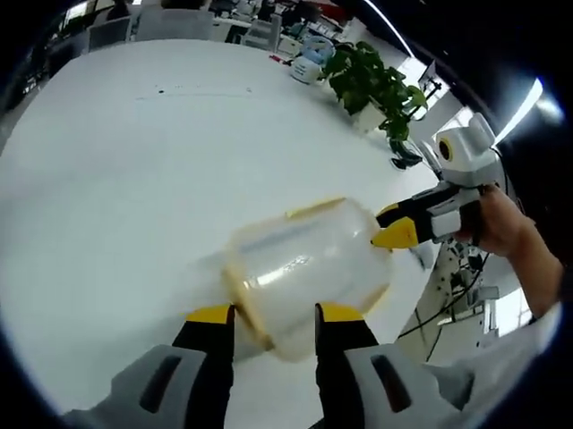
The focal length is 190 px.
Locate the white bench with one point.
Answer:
(135, 179)

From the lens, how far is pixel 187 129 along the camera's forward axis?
0.241 m

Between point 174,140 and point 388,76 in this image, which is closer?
point 174,140

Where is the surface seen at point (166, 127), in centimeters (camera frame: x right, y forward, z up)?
(-17.7, 22.5, 13.6)

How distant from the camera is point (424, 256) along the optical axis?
37.3 centimetres

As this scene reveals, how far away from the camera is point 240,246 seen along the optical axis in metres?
0.197

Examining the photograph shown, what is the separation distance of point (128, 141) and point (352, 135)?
554mm

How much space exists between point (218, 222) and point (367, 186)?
1.100 ft

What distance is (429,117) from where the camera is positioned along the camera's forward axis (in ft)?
10.563

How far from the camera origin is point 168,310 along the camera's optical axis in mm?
135

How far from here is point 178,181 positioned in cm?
19.9

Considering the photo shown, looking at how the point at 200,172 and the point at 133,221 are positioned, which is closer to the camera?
the point at 133,221

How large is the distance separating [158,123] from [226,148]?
0.125 metres

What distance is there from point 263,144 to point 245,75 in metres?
0.313

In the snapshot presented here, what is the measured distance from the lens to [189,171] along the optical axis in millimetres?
213

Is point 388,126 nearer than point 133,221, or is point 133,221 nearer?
point 133,221

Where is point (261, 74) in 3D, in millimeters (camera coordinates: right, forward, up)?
(-68, 471, 448)

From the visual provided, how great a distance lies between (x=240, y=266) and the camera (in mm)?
185
